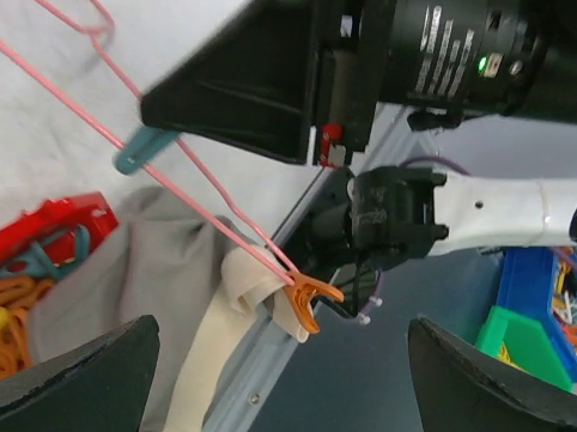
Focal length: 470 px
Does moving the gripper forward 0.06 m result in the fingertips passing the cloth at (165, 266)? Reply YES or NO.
NO.
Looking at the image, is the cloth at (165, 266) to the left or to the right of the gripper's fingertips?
left
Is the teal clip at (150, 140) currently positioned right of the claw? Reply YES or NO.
NO.
